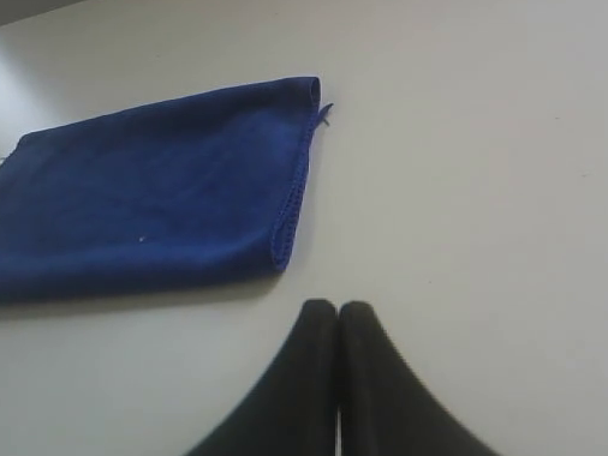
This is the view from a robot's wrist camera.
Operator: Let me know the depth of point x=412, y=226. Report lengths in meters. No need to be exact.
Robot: around 0.32m
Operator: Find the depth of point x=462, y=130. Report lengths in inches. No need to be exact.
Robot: around 14in
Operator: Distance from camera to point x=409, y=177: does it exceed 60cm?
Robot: no
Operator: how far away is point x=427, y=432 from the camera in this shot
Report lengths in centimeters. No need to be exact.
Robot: around 7cm
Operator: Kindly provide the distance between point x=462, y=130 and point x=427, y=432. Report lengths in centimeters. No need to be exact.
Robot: around 30cm
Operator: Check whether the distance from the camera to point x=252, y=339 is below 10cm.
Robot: no
